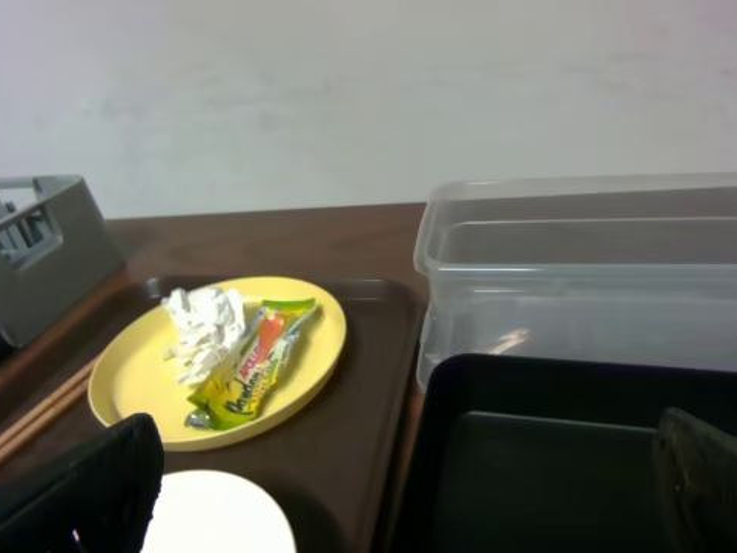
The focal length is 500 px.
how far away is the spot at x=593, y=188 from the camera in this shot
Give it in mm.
361 mm

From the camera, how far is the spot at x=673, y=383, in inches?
10.5 in

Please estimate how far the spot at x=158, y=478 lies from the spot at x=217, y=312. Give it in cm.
29.8 cm

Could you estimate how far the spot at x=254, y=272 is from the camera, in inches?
20.2 in

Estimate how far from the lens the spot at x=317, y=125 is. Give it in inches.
23.0 in

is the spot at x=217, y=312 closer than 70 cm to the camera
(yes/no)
yes

